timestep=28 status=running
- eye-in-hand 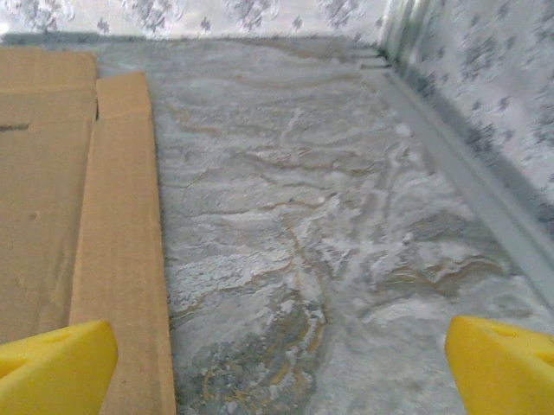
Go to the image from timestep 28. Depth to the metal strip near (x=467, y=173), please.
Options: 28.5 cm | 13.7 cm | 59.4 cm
28.5 cm
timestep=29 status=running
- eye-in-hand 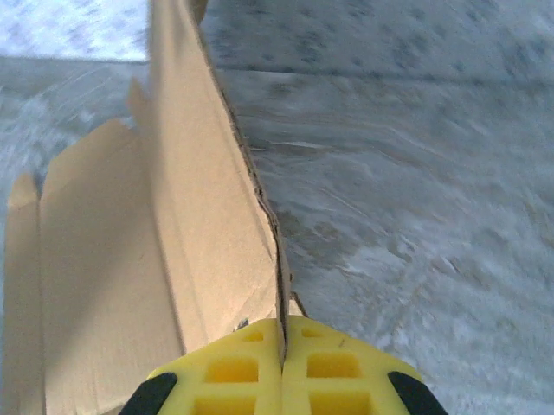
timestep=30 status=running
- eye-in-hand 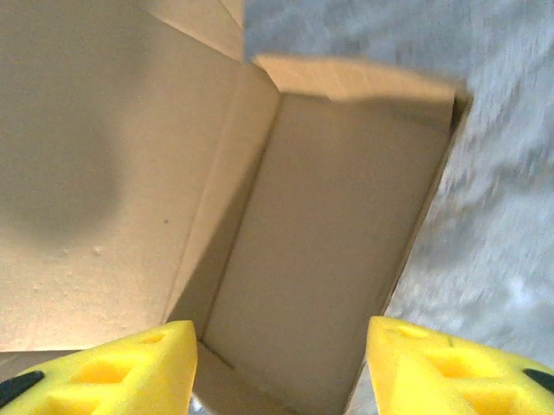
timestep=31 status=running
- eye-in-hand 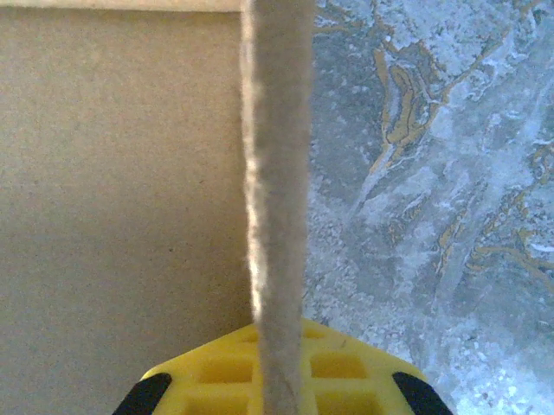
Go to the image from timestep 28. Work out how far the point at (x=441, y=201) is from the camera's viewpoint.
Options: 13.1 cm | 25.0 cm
25.0 cm
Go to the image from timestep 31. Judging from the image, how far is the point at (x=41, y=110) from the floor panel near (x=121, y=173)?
2.5 cm
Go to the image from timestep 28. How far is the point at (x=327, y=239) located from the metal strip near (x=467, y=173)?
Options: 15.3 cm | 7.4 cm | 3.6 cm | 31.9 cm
15.3 cm
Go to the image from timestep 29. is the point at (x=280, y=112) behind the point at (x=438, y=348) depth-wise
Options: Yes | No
Yes
